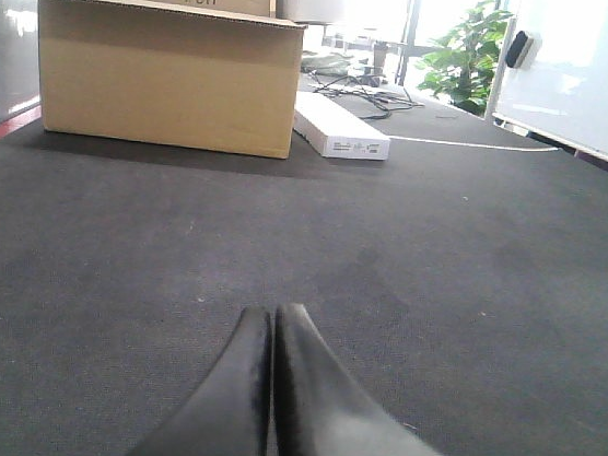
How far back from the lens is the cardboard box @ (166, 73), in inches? 37.0
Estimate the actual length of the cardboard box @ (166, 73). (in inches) 17.4
